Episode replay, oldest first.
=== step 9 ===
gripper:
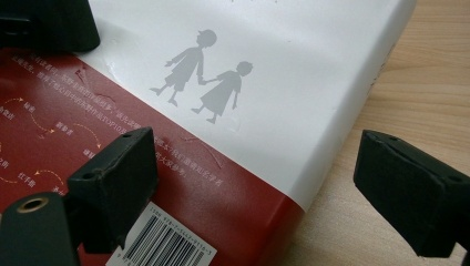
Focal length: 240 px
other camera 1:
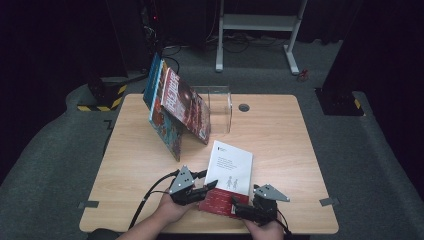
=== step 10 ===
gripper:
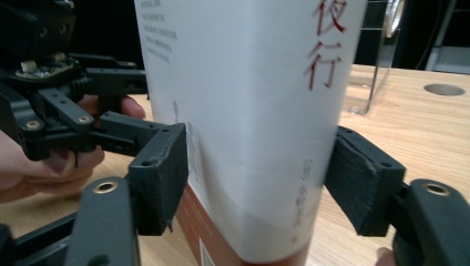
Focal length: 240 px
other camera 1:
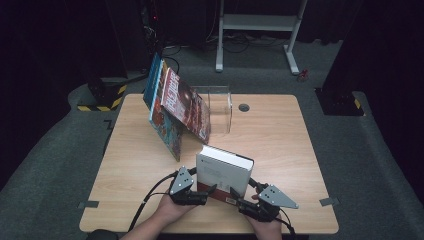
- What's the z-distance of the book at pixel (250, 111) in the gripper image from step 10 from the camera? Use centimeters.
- Roughly 6.4 centimeters.
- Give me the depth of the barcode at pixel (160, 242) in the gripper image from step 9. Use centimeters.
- Approximately 9.1 centimeters.
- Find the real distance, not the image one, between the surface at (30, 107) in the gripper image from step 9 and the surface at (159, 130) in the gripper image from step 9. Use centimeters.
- I get 5.9 centimeters.
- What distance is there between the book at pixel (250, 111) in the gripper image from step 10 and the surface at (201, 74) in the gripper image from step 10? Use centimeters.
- Just about 2.8 centimeters.
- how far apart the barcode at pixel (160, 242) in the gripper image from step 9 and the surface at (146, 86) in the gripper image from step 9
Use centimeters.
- My estimate is 6.6 centimeters.
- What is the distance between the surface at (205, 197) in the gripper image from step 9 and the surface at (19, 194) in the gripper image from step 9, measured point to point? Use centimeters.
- Roughly 7.6 centimeters in a straight line.
